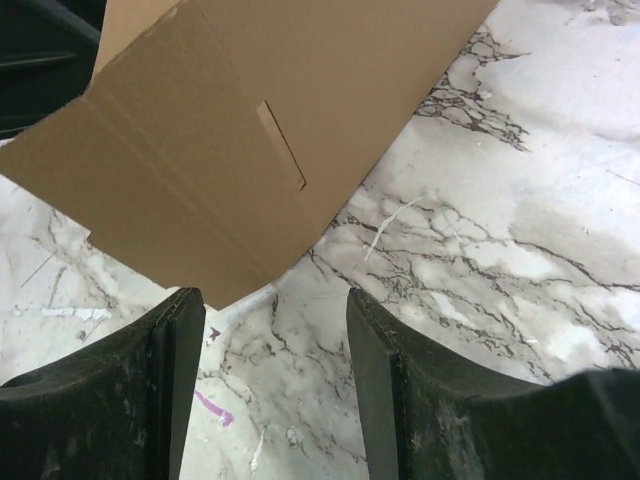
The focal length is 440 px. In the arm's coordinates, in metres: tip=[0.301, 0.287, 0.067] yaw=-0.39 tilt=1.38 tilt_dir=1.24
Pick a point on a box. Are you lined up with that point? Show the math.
Box: at (231, 125)
Going straight down, the gripper lands at: (316, 339)
Error right in the image ≈ 0.004 m
Error up in the image ≈ 0.037 m
Image right, in the arm's axes = (cos(yaw), sin(yaw)) = (cos(-0.39), sin(-0.39)) = (0.925, -0.380)
Image up, in the arm's axes = (-sin(yaw), cos(yaw)) = (0.380, 0.925)
Move = error right × image right + error up × image up = 0.004 × (0.925, -0.380) + 0.037 × (0.380, 0.925) = (0.018, 0.033) m
New position = tip + move = (0.301, 0.287) + (0.018, 0.033) = (0.319, 0.320) m
Length of the move = √(0.018² + 0.033²) = 0.038 m
Lined up (within 0.02 m)? 0.038 ≥ 0.02, so no
